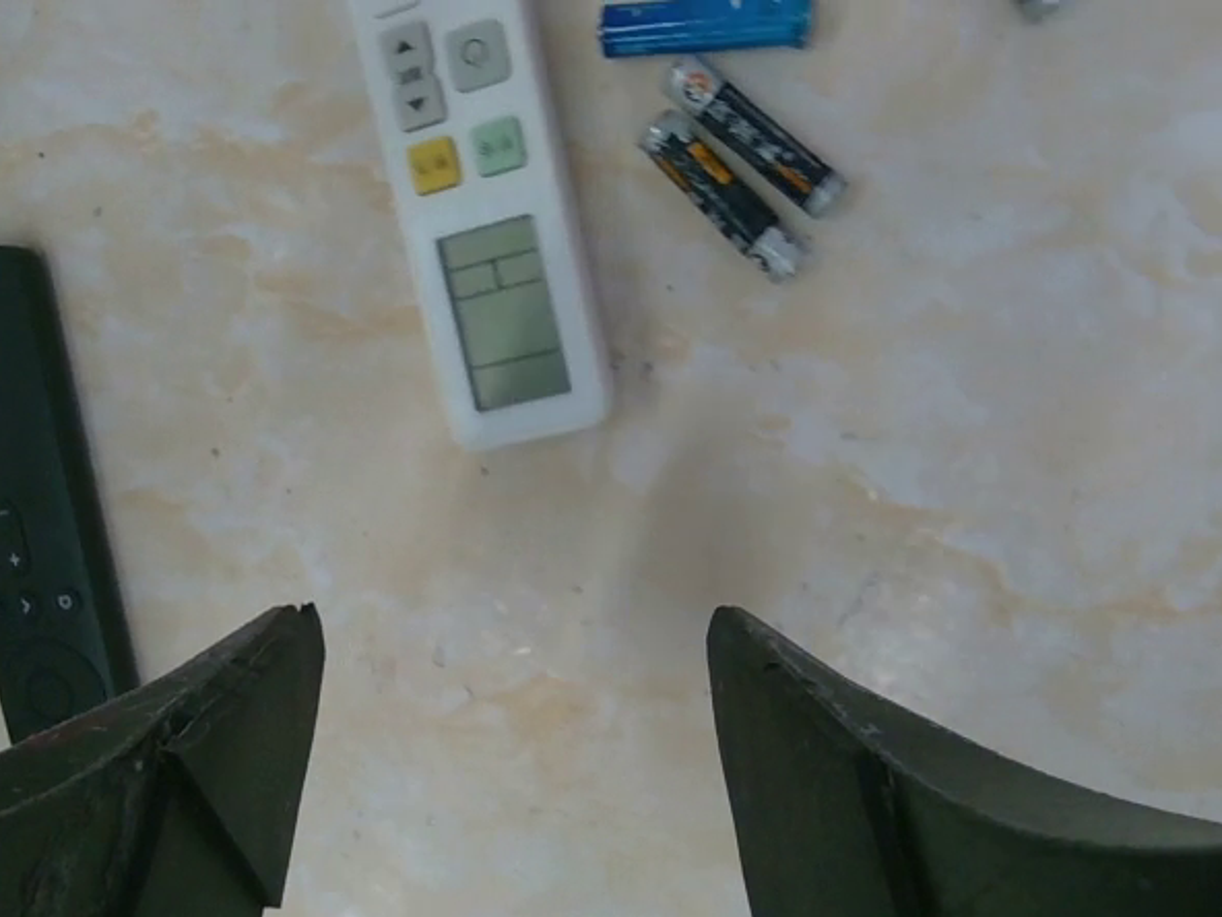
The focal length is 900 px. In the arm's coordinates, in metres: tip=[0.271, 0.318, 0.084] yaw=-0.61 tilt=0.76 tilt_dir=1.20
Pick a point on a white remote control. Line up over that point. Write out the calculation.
White remote control: at (448, 50)
Going straight down, the gripper lands at: (572, 550)
Error right in the picture ~ -0.024 m
Error up in the picture ~ 0.108 m
Picture right, in the arm's axes = (cos(yaw), sin(yaw)) = (cos(-0.61), sin(-0.61)) = (0.820, -0.573)
Picture up, in the arm's axes = (-sin(yaw), cos(yaw)) = (0.573, 0.820)
Move = error right * picture right + error up * picture up = -0.024 * (0.820, -0.573) + 0.108 * (0.573, 0.820) = (0.042, 0.102) m
New position = tip + move = (0.271, 0.318) + (0.042, 0.102) = (0.313, 0.420) m
Length of the move = sqrt(0.042**2 + 0.102**2) = 0.110 m
Lined up to begin with (within 0.02 m)? 0.110 >= 0.02, so no
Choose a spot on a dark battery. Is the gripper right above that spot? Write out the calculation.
Dark battery: at (696, 87)
Going straight down, the gripper lands at: (572, 550)
Error right in the picture ~ 0.026 m
Error up in the picture ~ 0.100 m
Picture right, in the arm's axes = (cos(yaw), sin(yaw)) = (cos(-0.61), sin(-0.61)) = (0.820, -0.573)
Picture up, in the arm's axes = (-sin(yaw), cos(yaw)) = (0.573, 0.820)
Move = error right * picture right + error up * picture up = 0.026 * (0.820, -0.573) + 0.100 * (0.573, 0.820) = (0.079, 0.067) m
New position = tip + move = (0.271, 0.318) + (0.079, 0.067) = (0.350, 0.385) m
Length of the move = sqrt(0.079**2 + 0.067**2) = 0.104 m
Lined up (within 0.02 m)? 0.104 >= 0.02, so no
